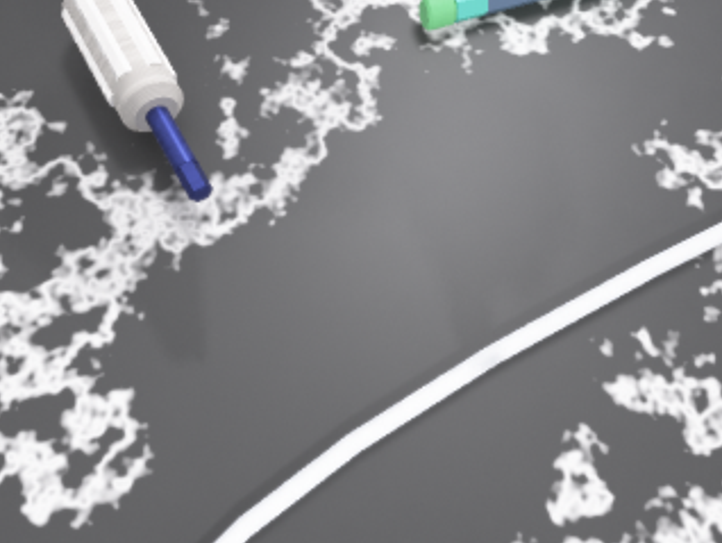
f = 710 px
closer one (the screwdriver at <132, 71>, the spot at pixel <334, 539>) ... spot at pixel <334, 539>
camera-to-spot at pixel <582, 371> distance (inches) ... 8.2
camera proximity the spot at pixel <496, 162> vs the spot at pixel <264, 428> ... spot at pixel <264, 428>
